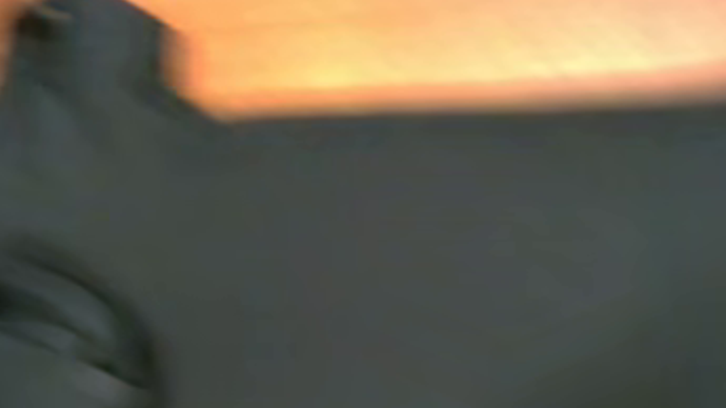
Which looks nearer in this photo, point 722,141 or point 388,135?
point 722,141

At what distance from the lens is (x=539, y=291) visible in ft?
1.055

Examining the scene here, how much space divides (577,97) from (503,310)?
0.113 meters

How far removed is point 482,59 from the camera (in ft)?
1.195

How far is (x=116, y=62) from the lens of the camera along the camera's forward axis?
0.420 meters

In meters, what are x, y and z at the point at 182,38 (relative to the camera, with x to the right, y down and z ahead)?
(-0.109, -0.099, 0.423)

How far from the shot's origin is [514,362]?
315mm

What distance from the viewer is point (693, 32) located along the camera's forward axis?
337 mm

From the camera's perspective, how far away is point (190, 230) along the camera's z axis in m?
0.384

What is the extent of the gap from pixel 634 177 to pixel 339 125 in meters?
0.153

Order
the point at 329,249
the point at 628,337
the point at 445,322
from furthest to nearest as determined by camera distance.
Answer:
the point at 329,249, the point at 445,322, the point at 628,337

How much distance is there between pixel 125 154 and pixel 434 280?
20.0 centimetres

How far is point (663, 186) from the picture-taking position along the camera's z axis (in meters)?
0.320

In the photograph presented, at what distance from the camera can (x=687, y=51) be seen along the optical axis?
33.5 cm

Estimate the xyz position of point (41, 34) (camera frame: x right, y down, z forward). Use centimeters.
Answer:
(-20.6, -10.8, 44.9)

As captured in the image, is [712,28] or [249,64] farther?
[249,64]

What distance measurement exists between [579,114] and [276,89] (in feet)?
0.545

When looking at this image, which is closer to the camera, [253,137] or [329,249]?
[329,249]

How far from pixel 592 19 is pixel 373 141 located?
5.02 inches

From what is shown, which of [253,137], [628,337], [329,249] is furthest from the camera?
[253,137]

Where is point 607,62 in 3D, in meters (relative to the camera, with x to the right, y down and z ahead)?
(0.122, -0.070, 0.345)

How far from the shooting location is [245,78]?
0.402m

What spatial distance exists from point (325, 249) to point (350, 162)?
0.048 metres
